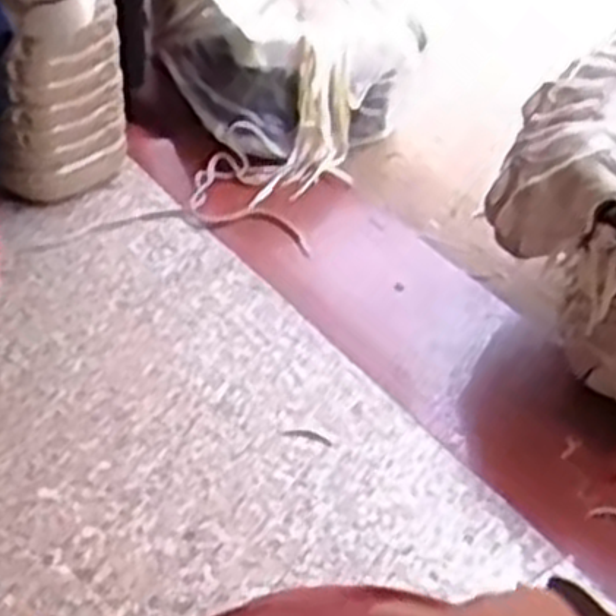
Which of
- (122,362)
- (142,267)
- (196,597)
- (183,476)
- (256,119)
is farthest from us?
(256,119)

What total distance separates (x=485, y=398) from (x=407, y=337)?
11.6 centimetres

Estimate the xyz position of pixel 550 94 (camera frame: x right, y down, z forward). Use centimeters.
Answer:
(27.0, -23.7, 117.3)

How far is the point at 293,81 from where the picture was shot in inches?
58.38

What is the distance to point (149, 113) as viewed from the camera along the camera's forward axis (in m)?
1.589

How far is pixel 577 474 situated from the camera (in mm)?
1093

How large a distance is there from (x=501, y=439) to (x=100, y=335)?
1.528 feet

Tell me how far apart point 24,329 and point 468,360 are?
502mm

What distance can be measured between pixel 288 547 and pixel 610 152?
0.487 metres

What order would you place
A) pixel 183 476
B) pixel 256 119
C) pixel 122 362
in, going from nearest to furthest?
pixel 183 476 → pixel 122 362 → pixel 256 119

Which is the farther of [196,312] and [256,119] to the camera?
[256,119]

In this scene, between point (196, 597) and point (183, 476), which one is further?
point (183, 476)

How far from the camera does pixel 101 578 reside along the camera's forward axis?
38.79 inches

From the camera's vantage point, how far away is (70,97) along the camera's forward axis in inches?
54.21

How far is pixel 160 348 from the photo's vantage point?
48.57 inches

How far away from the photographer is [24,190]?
1.422 m

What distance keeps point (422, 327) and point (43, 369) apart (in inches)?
16.79

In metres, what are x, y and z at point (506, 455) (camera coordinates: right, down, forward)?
(0.216, 0.160, 1.158)

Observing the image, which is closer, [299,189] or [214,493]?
[214,493]

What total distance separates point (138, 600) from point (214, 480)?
150mm

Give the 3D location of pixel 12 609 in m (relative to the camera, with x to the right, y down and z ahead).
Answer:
(-0.254, 0.260, 0.968)

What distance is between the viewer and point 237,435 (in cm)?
112.7

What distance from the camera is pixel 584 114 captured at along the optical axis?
1.086 metres
